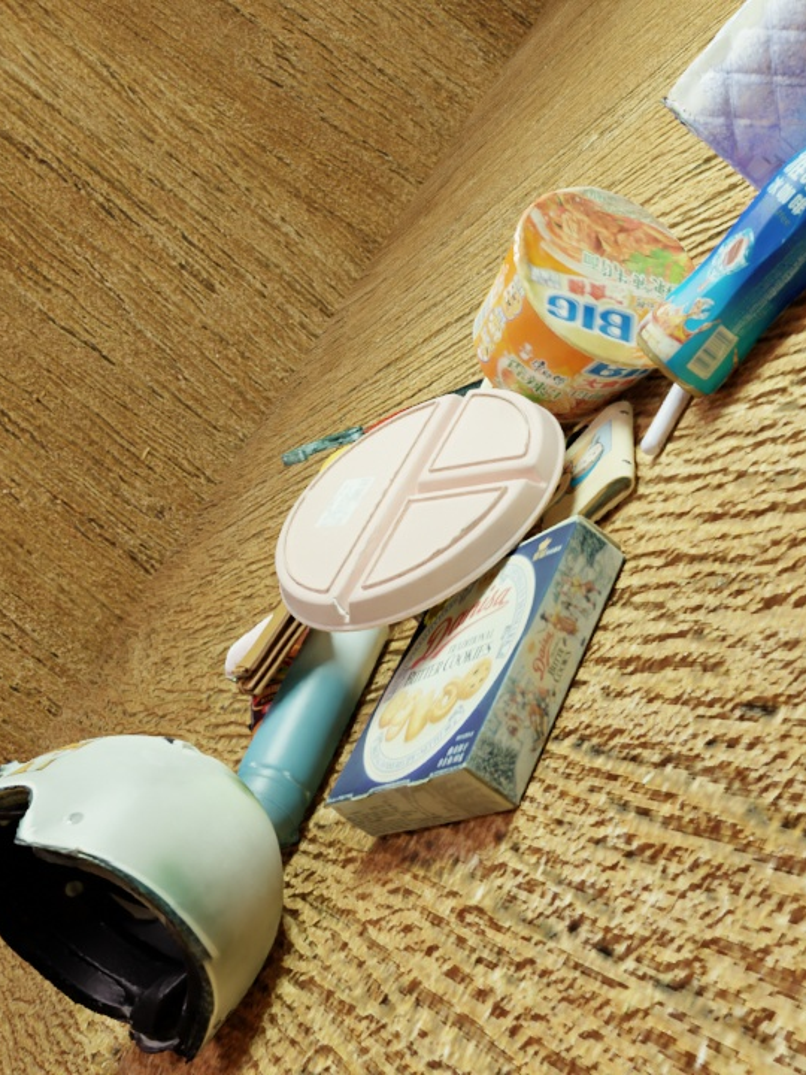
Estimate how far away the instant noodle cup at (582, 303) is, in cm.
100.2
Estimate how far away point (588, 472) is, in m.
0.935
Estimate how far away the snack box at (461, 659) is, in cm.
85.4
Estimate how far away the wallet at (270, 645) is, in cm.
112.1
